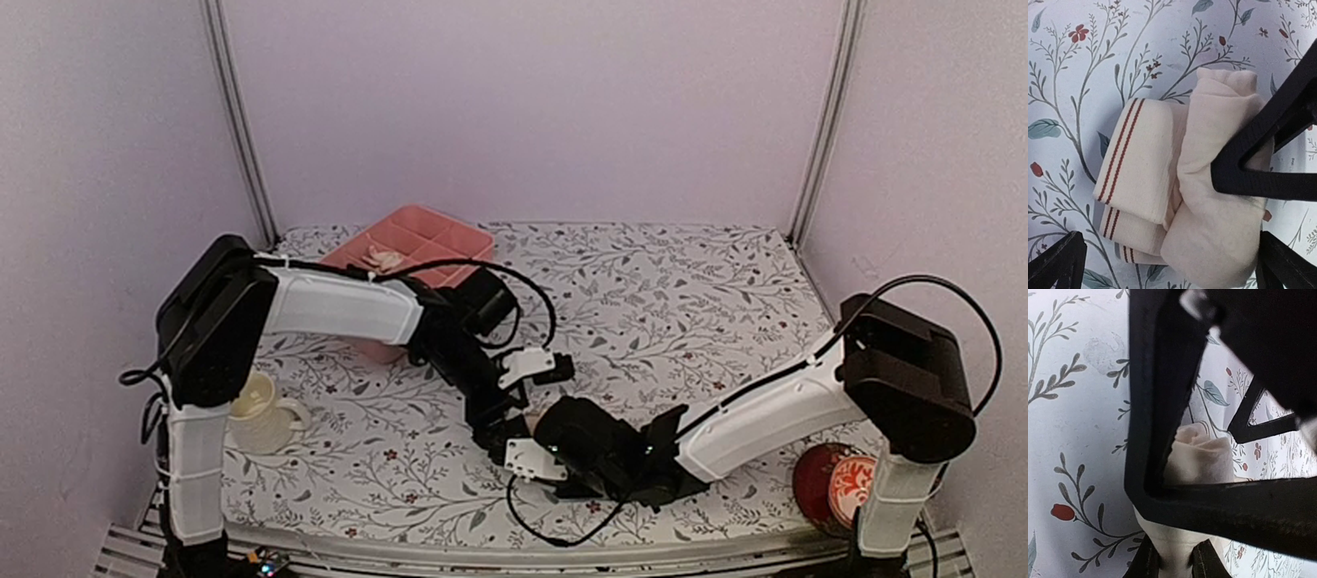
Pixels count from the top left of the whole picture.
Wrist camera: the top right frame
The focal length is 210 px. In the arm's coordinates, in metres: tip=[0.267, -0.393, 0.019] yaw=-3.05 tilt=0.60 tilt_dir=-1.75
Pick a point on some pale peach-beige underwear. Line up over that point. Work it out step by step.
Pale peach-beige underwear: pixel (1216, 235)
Going straight down, the gripper lands at: (1169, 245)
Gap right in the picture ≈ 0.016 m
Gap up in the picture ≈ 0.012 m
Picture right, in the arm's axes = (cos(yaw), sin(yaw)) = (cos(-3.05), sin(-3.05)) = (-0.996, -0.091)
Picture up, in the arm's axes = (-sin(yaw), cos(yaw)) = (0.091, -0.996)
Move = gap right × picture right + gap up × picture up = 0.016 × (-0.996, -0.091) + 0.012 × (0.091, -0.996) = (-0.015, -0.013) m
Target = tip + move = (0.267, -0.393) + (-0.015, -0.013) = (0.252, -0.406) m
Length of the move = √((-0.015)² + (-0.013)²) = 0.01985 m
Lined up before the move (within 0.02 m)? 0.01985 < 0.02, so yes
